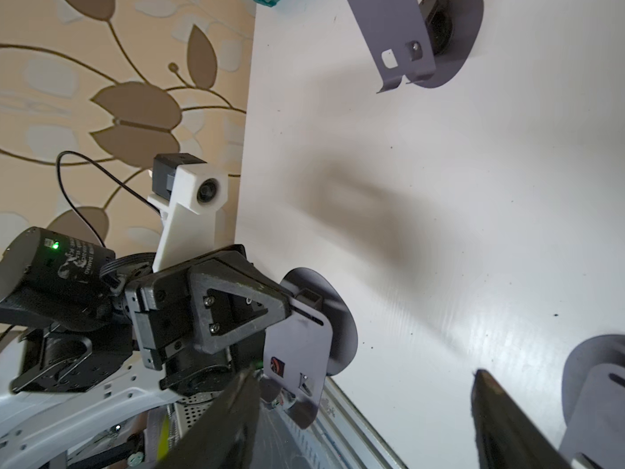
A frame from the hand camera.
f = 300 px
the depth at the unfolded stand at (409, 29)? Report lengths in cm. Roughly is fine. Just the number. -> 21
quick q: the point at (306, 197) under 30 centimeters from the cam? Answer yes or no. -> no
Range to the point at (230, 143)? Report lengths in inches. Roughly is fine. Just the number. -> 29
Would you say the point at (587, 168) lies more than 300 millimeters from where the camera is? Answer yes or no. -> no
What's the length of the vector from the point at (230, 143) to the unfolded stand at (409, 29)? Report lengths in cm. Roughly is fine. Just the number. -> 59
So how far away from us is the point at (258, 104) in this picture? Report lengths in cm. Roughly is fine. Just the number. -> 61
